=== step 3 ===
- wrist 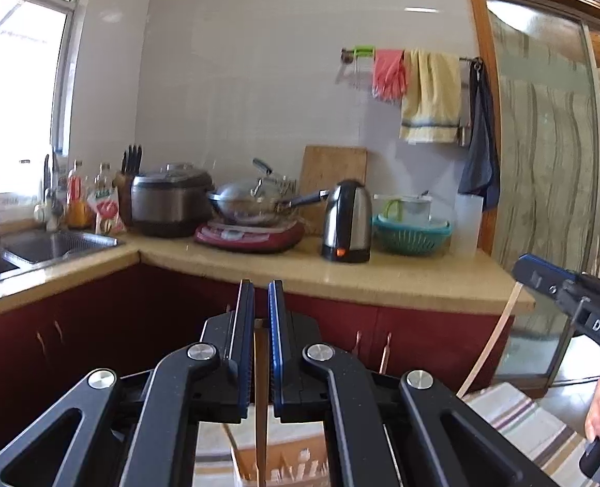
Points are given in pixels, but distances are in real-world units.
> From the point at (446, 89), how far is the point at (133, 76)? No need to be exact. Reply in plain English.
roughly 60 inches
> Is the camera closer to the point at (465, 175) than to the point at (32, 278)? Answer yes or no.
no
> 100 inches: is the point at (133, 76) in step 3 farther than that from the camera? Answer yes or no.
no
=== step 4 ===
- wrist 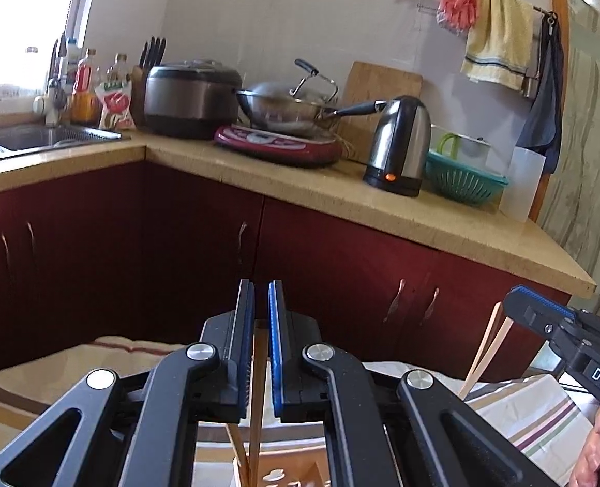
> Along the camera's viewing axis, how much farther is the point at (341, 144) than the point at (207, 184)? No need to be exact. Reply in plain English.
Around 11 inches, I think.
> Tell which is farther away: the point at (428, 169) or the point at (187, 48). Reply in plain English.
The point at (187, 48) is more distant.
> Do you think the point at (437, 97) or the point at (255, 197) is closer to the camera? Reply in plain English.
The point at (255, 197), by the look of it.
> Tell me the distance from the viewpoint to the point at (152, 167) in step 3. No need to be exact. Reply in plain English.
59 inches.
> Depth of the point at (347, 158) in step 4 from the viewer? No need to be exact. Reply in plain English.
Close to 41 inches.
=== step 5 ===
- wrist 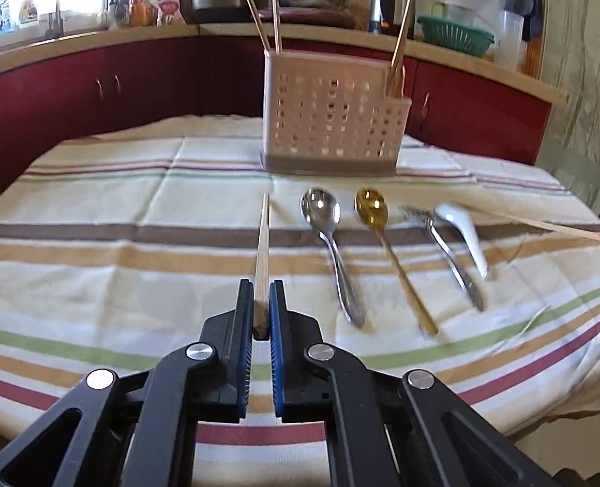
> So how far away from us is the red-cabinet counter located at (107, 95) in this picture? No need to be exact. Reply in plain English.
Around 26 inches.
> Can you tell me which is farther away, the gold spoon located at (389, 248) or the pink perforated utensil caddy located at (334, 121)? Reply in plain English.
It would be the pink perforated utensil caddy.
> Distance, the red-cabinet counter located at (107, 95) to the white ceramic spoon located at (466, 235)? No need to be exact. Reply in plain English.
My estimate is 34 inches.
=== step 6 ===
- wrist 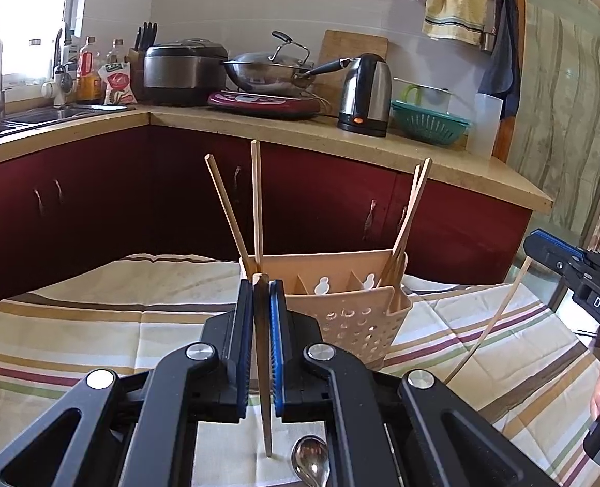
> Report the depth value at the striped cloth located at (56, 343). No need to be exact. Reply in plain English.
Close to 12 inches.
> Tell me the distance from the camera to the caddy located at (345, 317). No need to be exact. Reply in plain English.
Maybe 11 inches.
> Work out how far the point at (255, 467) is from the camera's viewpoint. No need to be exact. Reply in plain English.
Approximately 10 inches.
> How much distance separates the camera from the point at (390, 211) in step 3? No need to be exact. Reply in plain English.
Around 41 inches.
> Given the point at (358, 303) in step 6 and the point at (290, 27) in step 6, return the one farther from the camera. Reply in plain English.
It would be the point at (290, 27) in step 6.
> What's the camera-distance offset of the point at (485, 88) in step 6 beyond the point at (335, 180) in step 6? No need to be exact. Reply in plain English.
The gap is 6 inches.
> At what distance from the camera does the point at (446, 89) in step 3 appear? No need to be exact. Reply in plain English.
Estimated at 39 inches.
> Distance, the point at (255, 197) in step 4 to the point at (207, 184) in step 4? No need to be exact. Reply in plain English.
Just about 5 inches.
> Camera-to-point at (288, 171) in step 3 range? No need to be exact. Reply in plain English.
It's about 52 inches away.
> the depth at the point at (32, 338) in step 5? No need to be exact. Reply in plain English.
Somewhere near 6 inches.
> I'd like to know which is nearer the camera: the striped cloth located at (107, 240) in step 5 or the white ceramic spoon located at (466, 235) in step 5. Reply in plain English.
Closer: the striped cloth
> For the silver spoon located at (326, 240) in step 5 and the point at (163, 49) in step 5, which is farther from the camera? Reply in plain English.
The point at (163, 49) in step 5 sits farther back.
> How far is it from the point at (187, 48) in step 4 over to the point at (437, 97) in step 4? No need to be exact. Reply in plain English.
Estimated: 43 inches.
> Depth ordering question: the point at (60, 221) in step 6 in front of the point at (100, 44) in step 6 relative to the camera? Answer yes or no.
yes
